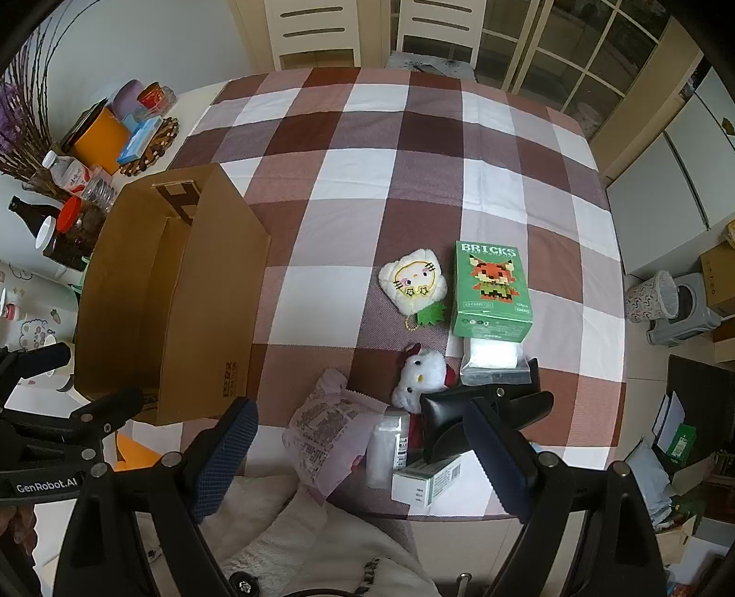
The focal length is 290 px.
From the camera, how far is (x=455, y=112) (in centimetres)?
37.0

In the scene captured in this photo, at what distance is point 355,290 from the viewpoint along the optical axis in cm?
30.5

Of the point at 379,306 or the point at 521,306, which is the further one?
the point at 379,306

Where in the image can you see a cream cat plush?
(413, 281)

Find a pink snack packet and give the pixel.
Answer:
[332,426]

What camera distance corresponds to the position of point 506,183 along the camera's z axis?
33.3cm

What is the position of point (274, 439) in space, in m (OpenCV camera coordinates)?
(-0.098, 0.148, 0.268)

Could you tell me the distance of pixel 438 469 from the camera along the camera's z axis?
0.211m

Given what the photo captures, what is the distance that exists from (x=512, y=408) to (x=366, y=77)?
54.1 centimetres

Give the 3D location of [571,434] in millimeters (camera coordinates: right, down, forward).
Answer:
(242, 153, 248)

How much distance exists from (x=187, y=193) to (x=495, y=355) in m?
0.328

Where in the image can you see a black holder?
(459, 412)

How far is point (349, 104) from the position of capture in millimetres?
381

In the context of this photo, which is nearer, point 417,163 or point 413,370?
point 413,370

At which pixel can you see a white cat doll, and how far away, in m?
(423, 374), 0.251 m

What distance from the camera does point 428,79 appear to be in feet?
1.300

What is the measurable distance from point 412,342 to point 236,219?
207mm

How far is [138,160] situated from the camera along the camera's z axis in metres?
0.359

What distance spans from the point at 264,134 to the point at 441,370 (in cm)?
41.1

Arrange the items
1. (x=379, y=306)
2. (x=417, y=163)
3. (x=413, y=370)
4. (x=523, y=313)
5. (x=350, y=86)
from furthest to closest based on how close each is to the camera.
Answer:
(x=350, y=86), (x=417, y=163), (x=379, y=306), (x=413, y=370), (x=523, y=313)

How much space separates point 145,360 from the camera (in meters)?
0.263
